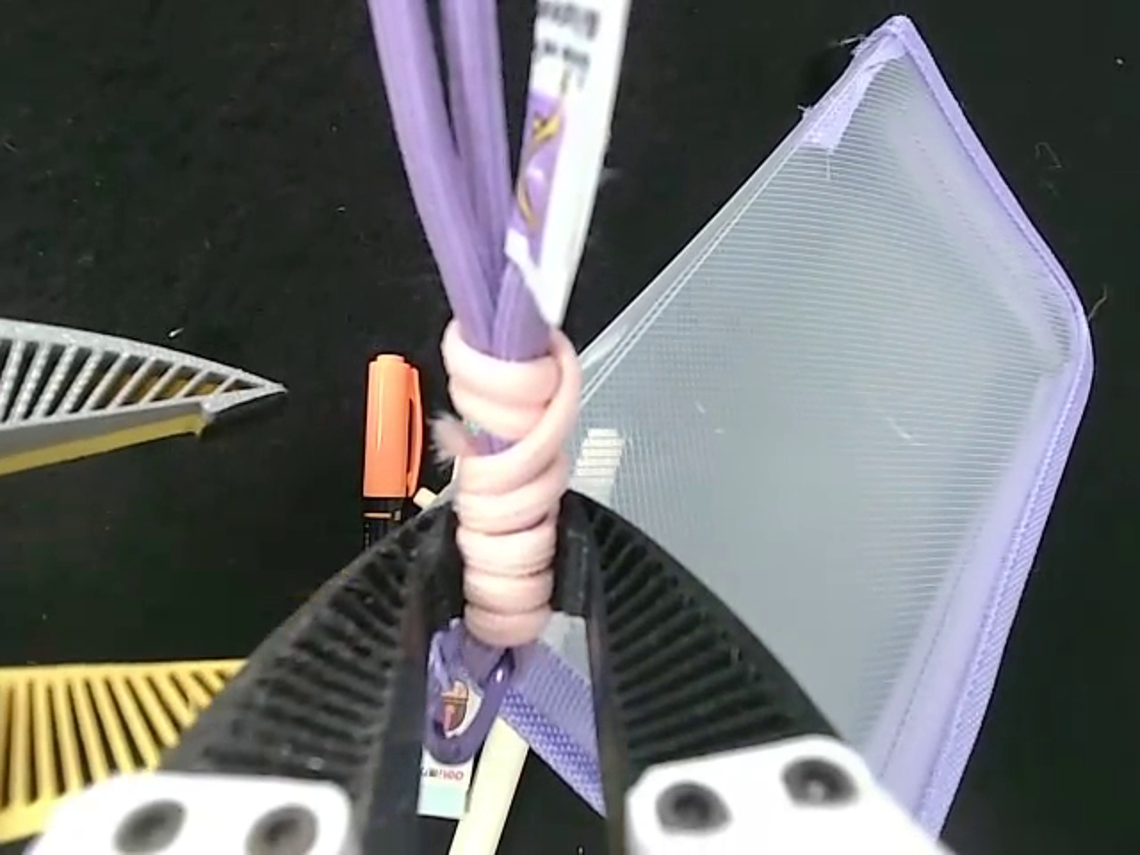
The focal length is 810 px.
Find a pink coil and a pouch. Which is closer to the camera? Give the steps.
Pink coil: at (508, 428), depth ≈ 7.9 cm
Pouch: at (838, 408), depth ≈ 20.2 cm
Comparison: 7.9 < 20.2
Answer: pink coil
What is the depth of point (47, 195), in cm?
23.2
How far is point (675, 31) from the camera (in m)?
0.258
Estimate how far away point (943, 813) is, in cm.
24.0
